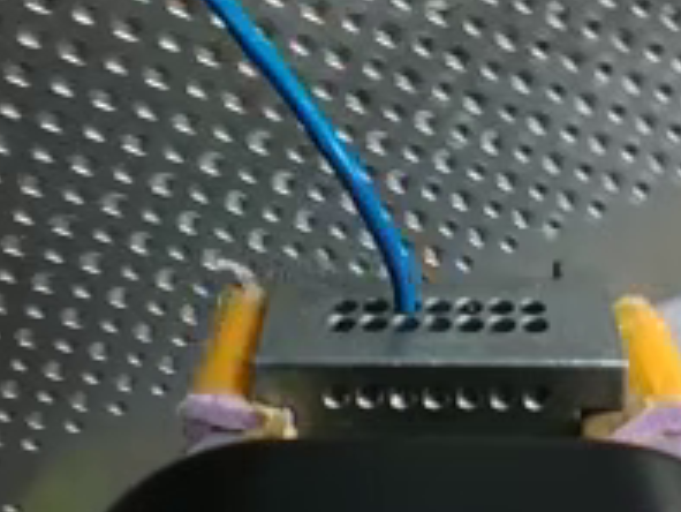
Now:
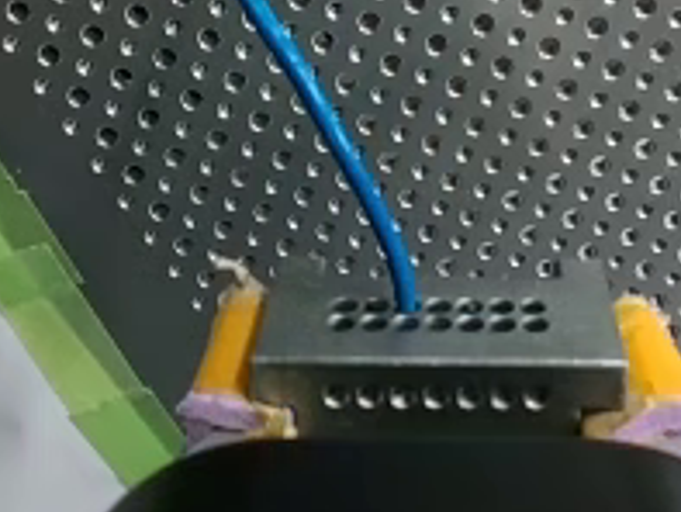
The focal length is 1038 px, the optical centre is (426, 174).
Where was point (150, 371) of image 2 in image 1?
out of view
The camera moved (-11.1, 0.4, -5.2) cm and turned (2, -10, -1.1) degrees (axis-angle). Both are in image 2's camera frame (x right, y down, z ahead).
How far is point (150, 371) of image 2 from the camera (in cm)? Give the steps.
Match in image 1: out of view, so can't triangulate
Depth by eye ≈ 49.3 cm
